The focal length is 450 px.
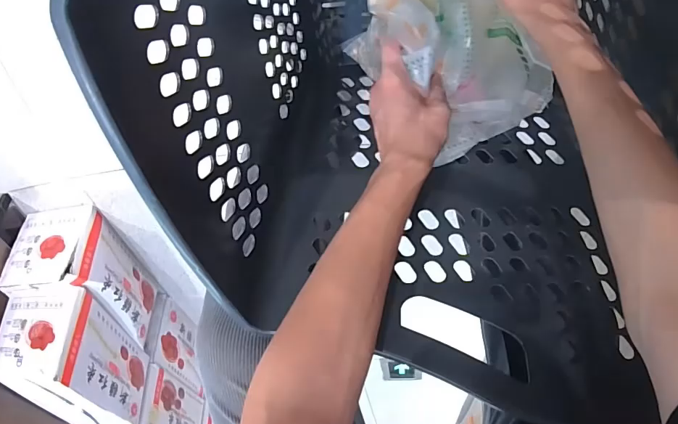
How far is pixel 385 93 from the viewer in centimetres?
41.6

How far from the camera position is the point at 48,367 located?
0.845 metres

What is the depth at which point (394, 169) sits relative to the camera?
0.396m

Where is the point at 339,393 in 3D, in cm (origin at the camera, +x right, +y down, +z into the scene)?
(-0.1, 12.6, 29.5)

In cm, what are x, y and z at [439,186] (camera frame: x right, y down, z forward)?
(11.6, -3.1, 51.0)

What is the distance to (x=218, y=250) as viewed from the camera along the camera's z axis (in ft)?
1.198

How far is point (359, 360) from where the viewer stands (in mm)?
319

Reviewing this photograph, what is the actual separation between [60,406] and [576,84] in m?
1.595

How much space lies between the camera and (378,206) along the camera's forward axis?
0.372 metres

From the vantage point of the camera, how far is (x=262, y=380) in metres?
0.287

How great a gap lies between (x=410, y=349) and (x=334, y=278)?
0.123 m

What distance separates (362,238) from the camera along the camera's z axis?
35.4 cm

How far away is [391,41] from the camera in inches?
16.18

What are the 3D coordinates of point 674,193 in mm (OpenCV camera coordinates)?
(207, -19, 222)
